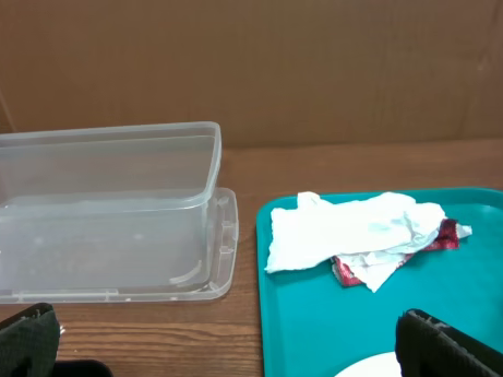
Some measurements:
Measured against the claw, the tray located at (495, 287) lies right.
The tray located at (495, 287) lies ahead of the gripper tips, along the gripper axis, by 16.8 centimetres.
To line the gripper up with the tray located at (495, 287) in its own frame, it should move 23.0 centimetres to the right and 13.1 centimetres down.
